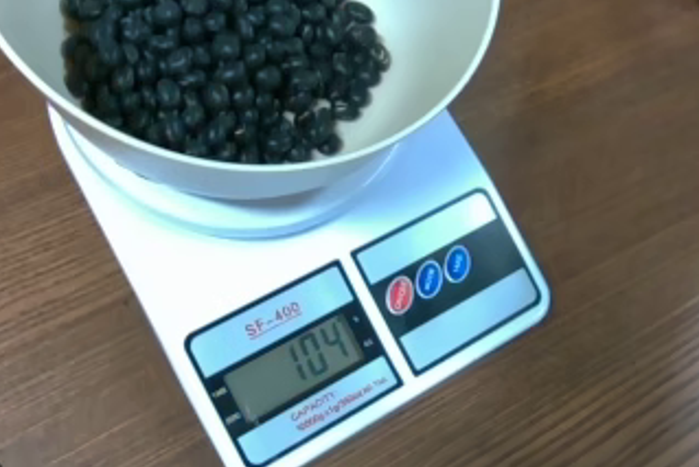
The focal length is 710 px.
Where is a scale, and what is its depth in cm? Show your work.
Pixel: (334, 294)
Edge pixels: (143, 306), (461, 134)
Size in pixels = √((461 - 143)² + (306 - 134)²) = 362 px
Physical size ≈ 14.9 cm
Depth = focal length · physical size / size in pixels = 710 · 14.9 / 362 = 29.2 cm
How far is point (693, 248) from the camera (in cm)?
34.4
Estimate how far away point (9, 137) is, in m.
0.288
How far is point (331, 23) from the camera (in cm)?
27.9
